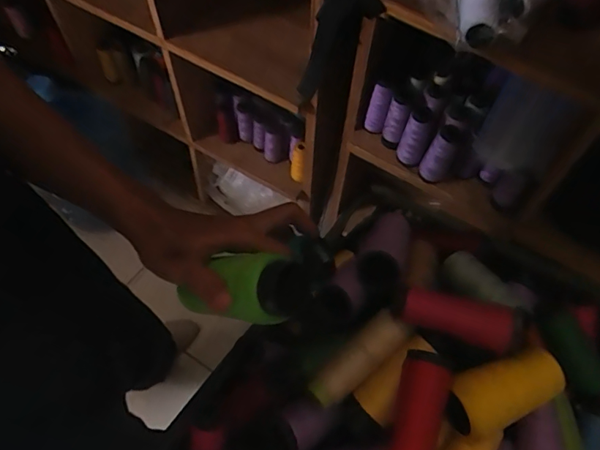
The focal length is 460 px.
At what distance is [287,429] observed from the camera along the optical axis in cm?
43.7

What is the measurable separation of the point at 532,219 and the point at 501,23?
0.38m

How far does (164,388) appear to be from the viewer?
3.753 ft

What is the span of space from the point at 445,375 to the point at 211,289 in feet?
0.71

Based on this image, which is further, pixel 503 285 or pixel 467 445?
pixel 503 285

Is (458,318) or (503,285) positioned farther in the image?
(503,285)

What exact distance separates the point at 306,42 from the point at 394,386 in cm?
74.7

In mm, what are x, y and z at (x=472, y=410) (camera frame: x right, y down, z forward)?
(149, 161, 392)

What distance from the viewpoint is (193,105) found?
3.687 feet

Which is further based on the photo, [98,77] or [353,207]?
[98,77]

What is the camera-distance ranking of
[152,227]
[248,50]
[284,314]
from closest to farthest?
[284,314], [152,227], [248,50]

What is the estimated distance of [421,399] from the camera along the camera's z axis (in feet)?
1.32

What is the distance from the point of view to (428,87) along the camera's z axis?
29.44 inches

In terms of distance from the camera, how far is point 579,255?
2.428 ft

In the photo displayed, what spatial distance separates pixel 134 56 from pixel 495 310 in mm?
1125

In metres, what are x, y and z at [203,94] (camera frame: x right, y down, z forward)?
(-0.226, -0.309, 1.099)

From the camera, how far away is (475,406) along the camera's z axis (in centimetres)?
39.1

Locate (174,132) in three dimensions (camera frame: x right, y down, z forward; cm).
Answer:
(-31.9, -23.9, 120.7)

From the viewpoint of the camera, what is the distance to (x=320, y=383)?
43.7cm

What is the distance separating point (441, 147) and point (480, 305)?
0.36 metres

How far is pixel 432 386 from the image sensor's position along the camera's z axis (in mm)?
399

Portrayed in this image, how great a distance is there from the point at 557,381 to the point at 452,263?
0.16 meters

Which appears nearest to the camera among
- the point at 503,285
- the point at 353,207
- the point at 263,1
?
the point at 503,285
